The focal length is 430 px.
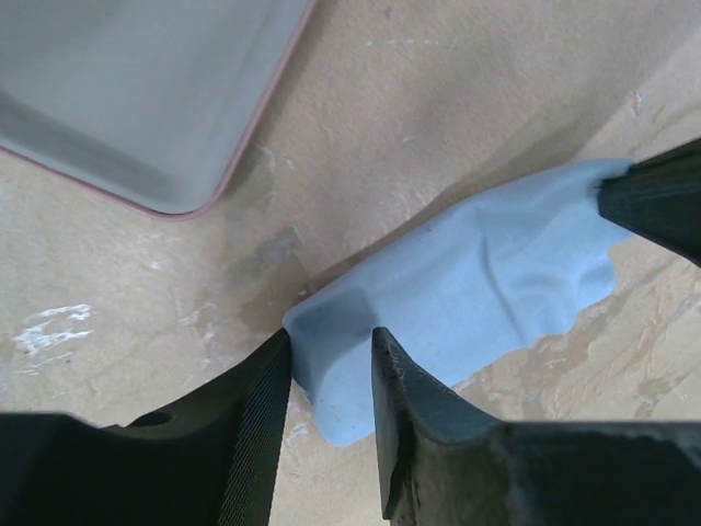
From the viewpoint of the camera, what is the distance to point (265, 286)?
0.142 metres

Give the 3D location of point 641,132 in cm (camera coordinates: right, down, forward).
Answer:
(10.4, -4.9, 15.3)

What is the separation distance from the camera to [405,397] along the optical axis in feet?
0.282

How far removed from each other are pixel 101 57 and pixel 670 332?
24.7 centimetres

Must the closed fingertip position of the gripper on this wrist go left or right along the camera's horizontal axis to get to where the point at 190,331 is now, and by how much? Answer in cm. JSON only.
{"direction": "left", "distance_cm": 4.7}

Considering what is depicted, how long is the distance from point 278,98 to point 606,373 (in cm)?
18.8

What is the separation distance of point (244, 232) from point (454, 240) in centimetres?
7.0

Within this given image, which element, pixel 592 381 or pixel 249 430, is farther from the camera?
pixel 592 381

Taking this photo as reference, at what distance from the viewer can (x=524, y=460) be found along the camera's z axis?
0.103ft

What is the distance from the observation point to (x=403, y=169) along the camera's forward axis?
0.138 m

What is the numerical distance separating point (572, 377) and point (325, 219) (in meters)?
0.140

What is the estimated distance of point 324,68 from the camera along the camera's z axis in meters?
0.121

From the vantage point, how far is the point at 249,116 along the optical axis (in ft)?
0.391

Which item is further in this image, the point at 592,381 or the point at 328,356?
the point at 592,381

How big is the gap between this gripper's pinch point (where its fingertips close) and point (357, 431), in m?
0.050

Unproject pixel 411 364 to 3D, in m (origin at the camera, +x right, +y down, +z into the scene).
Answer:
(0.014, 0.025, 0.109)

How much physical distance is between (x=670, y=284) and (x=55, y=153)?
23.2cm

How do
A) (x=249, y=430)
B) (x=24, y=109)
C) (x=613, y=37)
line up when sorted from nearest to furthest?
(x=249, y=430)
(x=24, y=109)
(x=613, y=37)

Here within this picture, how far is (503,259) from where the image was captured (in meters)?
0.152

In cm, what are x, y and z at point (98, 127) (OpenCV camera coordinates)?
(-6.9, -3.7, 11.2)

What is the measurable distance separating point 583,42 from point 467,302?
0.309 feet

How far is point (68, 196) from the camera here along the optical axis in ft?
0.388

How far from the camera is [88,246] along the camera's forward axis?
124 mm

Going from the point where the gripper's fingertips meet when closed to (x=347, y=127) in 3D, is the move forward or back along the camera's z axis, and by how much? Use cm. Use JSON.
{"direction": "back", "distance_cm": 1.9}

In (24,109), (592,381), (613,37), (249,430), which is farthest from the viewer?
(592,381)

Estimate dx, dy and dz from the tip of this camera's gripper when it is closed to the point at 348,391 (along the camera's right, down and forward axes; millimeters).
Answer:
(5, 22, 13)

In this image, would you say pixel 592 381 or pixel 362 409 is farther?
pixel 592 381
